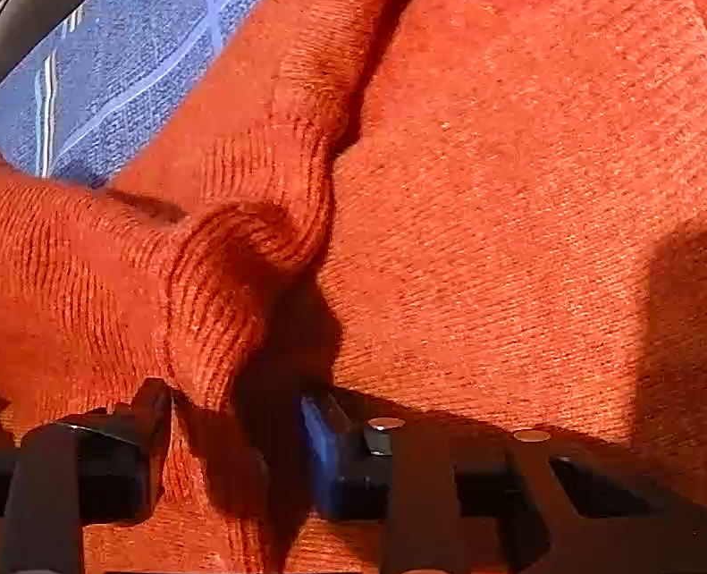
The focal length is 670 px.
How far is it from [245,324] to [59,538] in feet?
0.242

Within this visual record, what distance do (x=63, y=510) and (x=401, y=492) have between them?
4.0cm

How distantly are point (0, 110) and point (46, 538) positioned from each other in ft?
1.642

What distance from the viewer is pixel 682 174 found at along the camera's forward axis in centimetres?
10.3

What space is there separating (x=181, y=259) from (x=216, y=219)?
1.2 cm

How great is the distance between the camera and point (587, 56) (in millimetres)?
114

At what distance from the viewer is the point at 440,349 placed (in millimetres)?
133

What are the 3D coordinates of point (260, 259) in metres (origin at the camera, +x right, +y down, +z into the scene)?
(-0.019, -0.006, 0.139)

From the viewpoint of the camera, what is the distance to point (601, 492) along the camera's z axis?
0.084 metres

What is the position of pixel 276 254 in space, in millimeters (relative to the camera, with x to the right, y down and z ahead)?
(-16, -7, 141)

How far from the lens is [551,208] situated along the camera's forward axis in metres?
0.118

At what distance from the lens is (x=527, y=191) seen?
0.398 ft

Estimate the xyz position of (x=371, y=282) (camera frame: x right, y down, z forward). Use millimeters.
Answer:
(4, -1, 141)

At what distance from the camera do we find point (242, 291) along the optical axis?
13.4cm

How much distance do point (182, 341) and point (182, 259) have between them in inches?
0.65

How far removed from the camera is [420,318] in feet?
0.446

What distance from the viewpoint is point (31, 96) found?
424 mm
